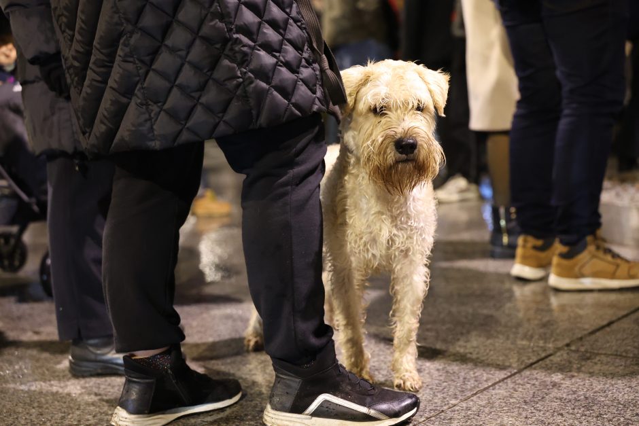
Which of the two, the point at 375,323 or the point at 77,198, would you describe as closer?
the point at 77,198

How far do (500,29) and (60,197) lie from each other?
2.63m

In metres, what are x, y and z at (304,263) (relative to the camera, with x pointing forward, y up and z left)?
(2.03, -0.14, 0.04)

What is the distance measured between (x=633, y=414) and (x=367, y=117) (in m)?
1.19

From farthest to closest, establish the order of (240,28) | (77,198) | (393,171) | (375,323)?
(375,323) → (77,198) → (393,171) → (240,28)

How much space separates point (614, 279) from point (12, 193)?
311 centimetres

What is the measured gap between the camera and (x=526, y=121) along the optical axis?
12.1 ft

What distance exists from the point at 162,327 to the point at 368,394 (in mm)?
638

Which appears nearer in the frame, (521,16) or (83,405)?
(83,405)

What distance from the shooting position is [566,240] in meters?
3.43

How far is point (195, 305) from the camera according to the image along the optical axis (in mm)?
3600

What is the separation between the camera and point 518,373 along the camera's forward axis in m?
2.46

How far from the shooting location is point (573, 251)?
341 centimetres

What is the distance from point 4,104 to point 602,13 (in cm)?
298

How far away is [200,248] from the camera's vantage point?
5000 mm

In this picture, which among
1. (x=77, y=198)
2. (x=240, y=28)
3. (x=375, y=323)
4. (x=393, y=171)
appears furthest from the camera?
(x=375, y=323)

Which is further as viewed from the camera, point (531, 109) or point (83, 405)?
point (531, 109)

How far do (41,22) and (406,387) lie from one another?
168cm

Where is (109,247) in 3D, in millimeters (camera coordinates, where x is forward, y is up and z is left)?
(2086, -100, 603)

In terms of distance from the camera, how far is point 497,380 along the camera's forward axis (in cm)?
241

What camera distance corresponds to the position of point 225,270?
14.1ft

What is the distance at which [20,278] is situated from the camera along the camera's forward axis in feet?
14.4

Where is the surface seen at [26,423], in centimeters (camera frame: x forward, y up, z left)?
(227, -66, 92)
